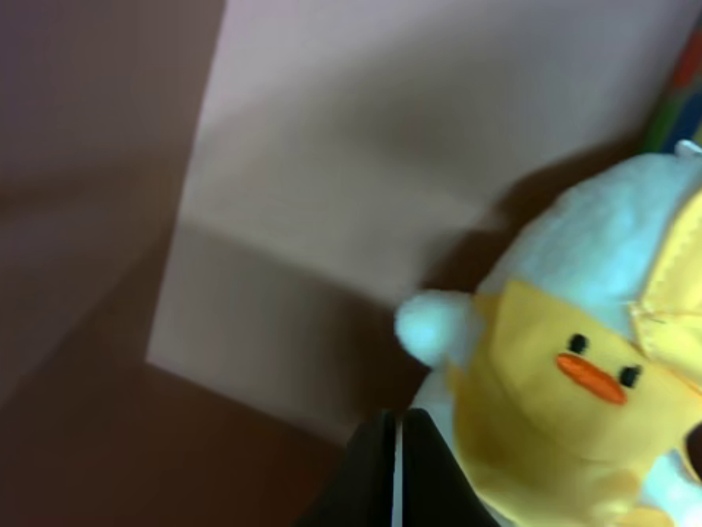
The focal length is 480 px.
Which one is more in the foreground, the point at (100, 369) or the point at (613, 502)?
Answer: the point at (613, 502)
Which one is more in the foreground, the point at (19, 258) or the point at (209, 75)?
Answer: the point at (19, 258)
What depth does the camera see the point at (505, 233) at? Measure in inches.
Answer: 5.7 in
